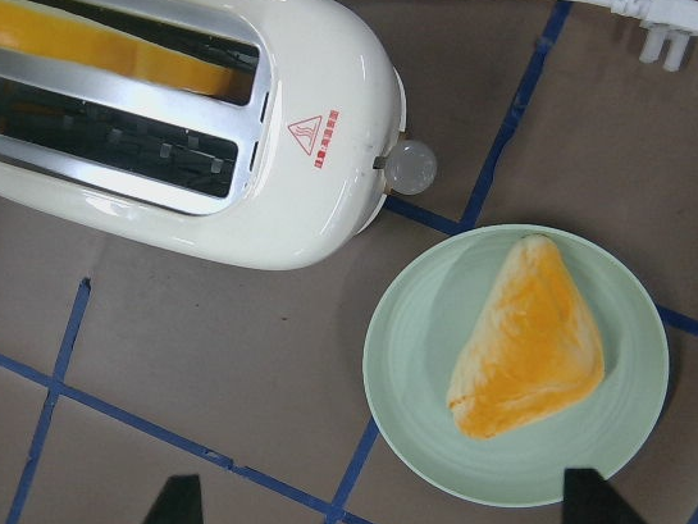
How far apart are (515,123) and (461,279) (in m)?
0.11

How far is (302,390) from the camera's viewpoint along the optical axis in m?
0.45

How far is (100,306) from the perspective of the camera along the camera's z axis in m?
0.46

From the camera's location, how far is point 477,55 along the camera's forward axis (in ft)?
1.28

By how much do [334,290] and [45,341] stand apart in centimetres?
23.9

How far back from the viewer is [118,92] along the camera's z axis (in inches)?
10.68

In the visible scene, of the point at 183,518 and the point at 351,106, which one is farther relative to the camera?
the point at 351,106

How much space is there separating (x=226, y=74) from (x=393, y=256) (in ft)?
0.63

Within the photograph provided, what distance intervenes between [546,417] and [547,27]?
0.26m

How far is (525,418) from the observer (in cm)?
39.6

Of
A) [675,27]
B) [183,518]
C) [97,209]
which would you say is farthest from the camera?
[675,27]

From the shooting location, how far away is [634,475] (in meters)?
0.43

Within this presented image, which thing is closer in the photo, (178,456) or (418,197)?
(418,197)

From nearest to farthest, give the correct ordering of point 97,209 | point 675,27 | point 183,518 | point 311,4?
point 183,518, point 311,4, point 97,209, point 675,27

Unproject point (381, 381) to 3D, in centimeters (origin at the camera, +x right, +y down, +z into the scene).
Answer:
(2.3, 8.5, 42.1)

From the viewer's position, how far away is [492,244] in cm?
40.1

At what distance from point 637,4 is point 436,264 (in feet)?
0.66

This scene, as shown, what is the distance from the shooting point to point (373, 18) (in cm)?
39.6

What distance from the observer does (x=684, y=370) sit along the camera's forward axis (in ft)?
1.34

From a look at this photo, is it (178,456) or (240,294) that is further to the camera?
(178,456)

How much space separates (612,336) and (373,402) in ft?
0.56

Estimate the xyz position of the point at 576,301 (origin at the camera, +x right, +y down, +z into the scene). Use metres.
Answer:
(0.145, 0.025, 0.379)

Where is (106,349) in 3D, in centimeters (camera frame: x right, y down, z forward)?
(-19.0, 6.8, 46.2)
